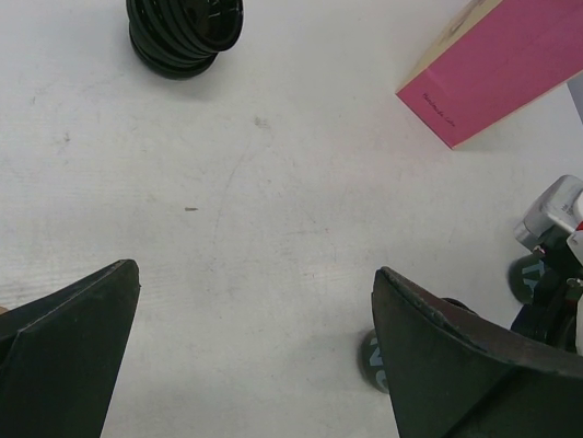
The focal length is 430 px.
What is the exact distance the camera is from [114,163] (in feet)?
1.248

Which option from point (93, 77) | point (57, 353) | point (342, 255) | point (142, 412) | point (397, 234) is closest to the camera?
point (57, 353)

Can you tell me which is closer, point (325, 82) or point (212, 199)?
point (212, 199)

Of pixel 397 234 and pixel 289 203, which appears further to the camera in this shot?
pixel 397 234

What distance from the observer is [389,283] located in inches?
5.07

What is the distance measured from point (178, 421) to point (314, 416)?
125 mm

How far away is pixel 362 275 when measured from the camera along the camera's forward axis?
1.523 ft

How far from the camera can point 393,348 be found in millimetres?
125

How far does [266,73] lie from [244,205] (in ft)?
0.541

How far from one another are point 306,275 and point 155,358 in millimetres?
165

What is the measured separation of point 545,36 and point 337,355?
14.78 inches

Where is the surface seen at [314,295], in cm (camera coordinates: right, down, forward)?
(2.3, 7.6, 43.1)

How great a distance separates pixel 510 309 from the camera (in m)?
0.547

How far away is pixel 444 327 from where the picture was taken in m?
0.091

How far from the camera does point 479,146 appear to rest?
0.621m

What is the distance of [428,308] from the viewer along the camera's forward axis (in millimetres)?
103

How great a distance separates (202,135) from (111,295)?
1.072 feet

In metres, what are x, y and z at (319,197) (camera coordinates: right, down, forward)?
(0.030, -0.023, 0.470)

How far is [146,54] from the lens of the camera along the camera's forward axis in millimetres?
393

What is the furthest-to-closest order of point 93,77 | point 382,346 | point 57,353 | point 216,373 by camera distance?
point 93,77, point 216,373, point 382,346, point 57,353

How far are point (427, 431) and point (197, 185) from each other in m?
0.345

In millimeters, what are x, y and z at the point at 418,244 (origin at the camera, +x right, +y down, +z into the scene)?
(148, 30, 513)
